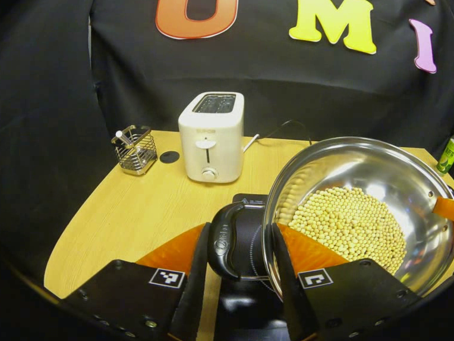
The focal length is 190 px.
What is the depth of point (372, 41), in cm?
49.3
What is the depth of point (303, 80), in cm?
58.4
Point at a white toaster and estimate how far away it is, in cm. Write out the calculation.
Location: (210, 121)
Edge pixels: (181, 136), (242, 137)
Span in pixels = √((242 − 181)² + (137 − 136)²) = 61 px
Actual span ≈ 11.0 cm
Distance from the camera = focal length × actual span ÷ span in pixels = 190 × 11.0 ÷ 61 = 34.3 cm
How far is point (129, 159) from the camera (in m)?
0.348
